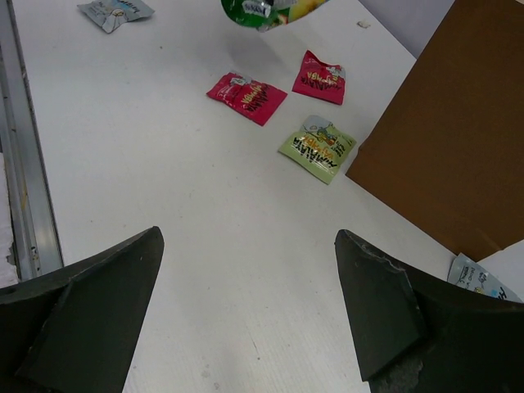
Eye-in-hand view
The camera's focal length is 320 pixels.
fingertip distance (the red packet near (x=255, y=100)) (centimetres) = 40
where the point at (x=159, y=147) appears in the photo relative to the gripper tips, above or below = above
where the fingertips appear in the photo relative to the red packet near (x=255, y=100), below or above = below
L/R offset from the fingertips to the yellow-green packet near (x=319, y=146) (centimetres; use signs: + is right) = +9
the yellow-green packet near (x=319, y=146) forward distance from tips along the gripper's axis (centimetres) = 29
